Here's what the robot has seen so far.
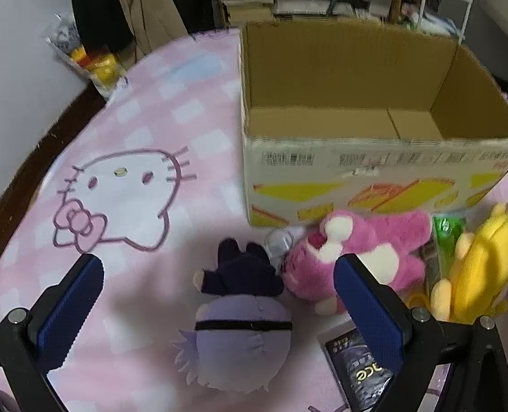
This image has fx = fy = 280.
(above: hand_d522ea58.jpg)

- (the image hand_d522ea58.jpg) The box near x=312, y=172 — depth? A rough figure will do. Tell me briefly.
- About 15 cm.
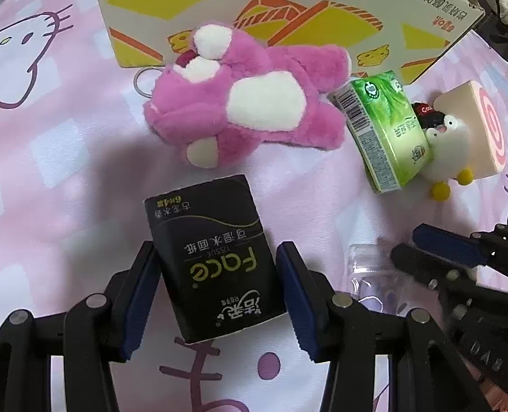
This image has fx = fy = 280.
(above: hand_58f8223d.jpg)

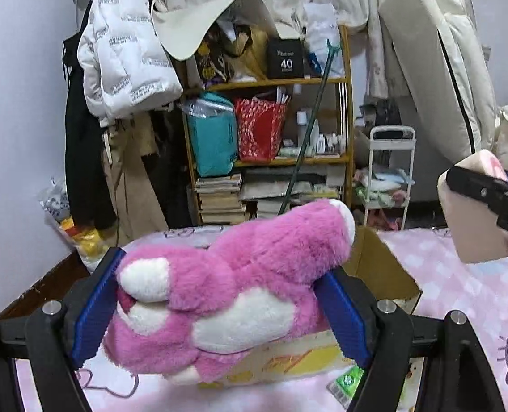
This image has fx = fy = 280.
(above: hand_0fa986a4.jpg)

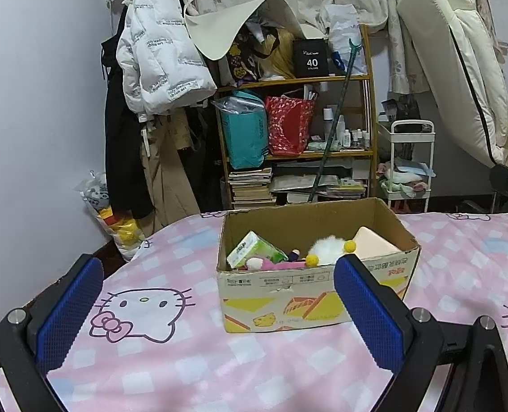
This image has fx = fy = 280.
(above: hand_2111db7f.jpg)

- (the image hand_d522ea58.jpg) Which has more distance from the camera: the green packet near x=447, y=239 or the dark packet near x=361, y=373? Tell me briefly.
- That's the green packet.
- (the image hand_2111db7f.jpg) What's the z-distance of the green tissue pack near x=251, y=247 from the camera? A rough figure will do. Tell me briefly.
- It's roughly 35 cm from the lens.
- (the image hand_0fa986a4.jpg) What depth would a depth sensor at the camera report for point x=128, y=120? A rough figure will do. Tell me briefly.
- Close to 100 cm.
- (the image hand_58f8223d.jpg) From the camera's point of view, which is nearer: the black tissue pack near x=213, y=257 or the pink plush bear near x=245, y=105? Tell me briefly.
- The black tissue pack is closer.
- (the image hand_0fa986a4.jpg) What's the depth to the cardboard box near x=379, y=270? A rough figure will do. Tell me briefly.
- About 33 cm from the camera.
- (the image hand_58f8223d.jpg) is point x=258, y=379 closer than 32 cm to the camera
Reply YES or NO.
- YES
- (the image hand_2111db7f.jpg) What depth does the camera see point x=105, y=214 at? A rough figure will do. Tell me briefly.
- Its depth is about 108 cm.
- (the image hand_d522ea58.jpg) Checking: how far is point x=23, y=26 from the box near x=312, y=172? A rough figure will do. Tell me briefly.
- Estimated: 108 cm.
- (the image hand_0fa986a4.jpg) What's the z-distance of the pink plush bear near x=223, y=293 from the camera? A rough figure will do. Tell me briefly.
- 9 cm from the camera.
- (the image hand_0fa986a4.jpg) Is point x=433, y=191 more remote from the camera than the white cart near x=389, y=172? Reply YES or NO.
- YES
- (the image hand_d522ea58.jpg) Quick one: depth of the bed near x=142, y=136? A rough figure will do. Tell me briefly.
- That's 30 cm.
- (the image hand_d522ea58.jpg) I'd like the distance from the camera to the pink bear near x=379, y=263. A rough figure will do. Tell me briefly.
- It's roughly 18 cm from the lens.
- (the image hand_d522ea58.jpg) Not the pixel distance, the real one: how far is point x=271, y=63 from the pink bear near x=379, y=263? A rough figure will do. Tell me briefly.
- They're about 20 cm apart.
